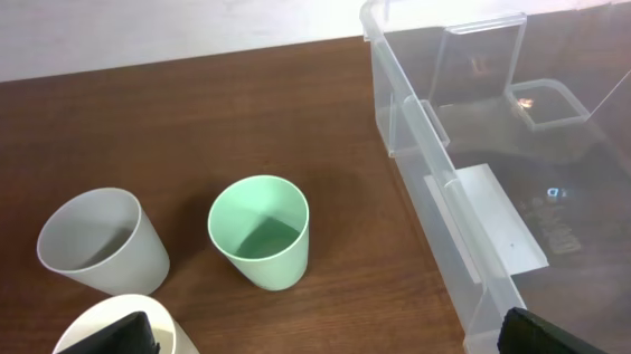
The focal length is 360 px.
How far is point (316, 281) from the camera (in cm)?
33.0
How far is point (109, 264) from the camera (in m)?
0.261
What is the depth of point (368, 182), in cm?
39.2
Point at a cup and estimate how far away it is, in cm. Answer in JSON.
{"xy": [100, 246], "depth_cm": 32.6}
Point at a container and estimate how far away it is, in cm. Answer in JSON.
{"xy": [533, 88], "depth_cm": 46.1}
